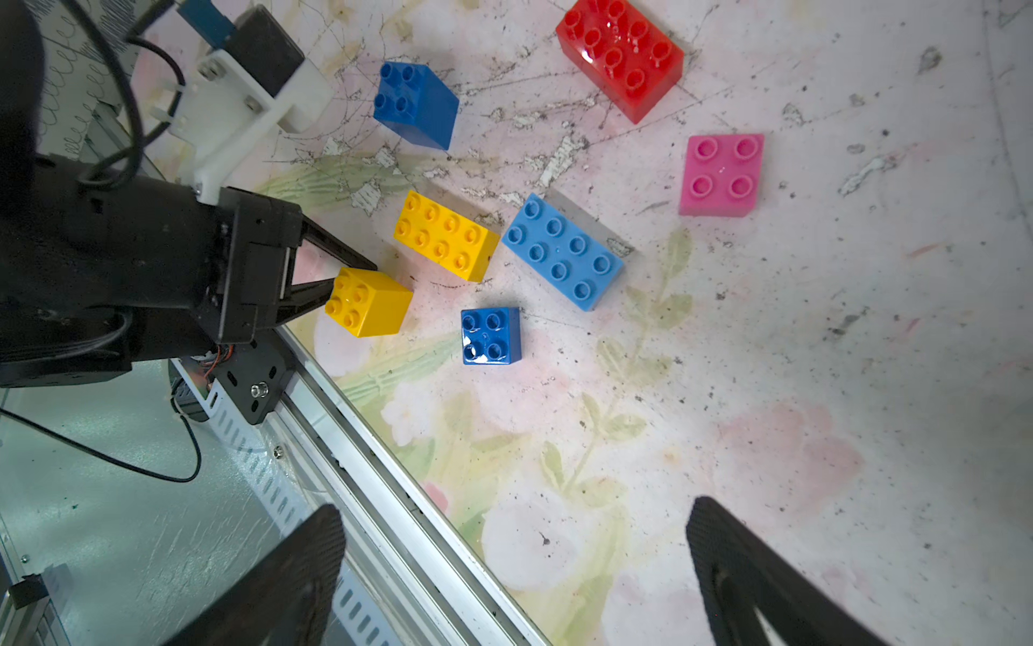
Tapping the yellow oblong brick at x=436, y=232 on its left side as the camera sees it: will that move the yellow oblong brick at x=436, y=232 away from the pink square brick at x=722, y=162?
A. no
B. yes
A.
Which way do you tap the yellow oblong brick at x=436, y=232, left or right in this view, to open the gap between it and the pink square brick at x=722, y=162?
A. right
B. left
B.
